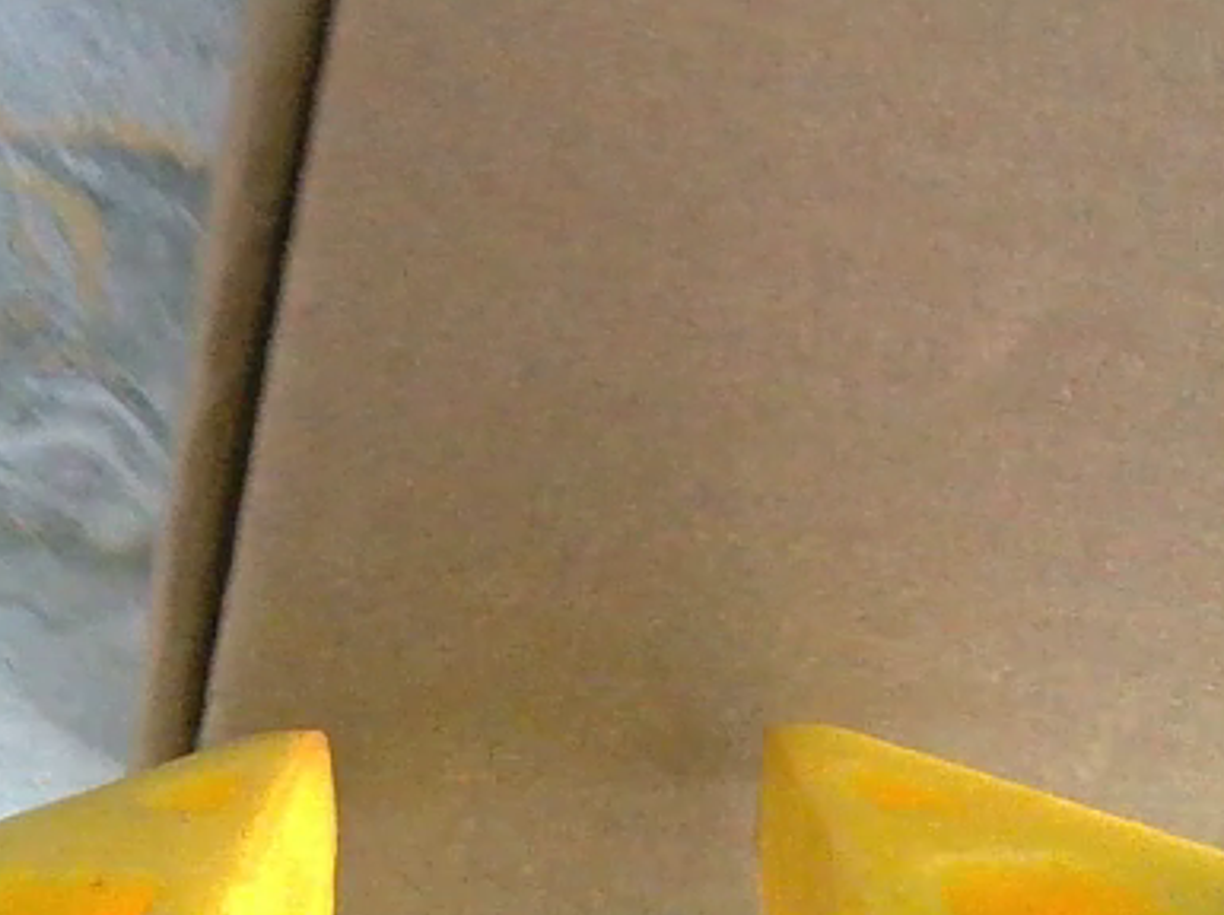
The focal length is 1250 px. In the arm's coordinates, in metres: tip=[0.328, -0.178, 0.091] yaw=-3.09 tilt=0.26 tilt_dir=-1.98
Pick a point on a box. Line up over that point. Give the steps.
Box: pixel (872, 201)
Spot straight below the gripper: (535, 768)
Offset right in the picture ≈ 0.024 m
Offset up in the picture ≈ 0.043 m
Picture right, in the arm's axes = (cos(yaw), sin(yaw)) = (cos(-3.09), sin(-3.09)) = (-0.999, -0.052)
Picture up, in the arm's axes = (-sin(yaw), cos(yaw)) = (0.052, -0.999)
Move = offset right * picture right + offset up * picture up = 0.024 * (-0.999, -0.052) + 0.043 * (0.052, -0.999) = (-0.022, -0.044) m
New position = tip + move = (0.328, -0.178) + (-0.022, -0.044) = (0.306, -0.222) m
Distance to move = sqrt((-0.022)^2 + (-0.044)^2) = 0.049 m
Lined up before the move (within 0.02 m)? 0.049 >= 0.02, so no
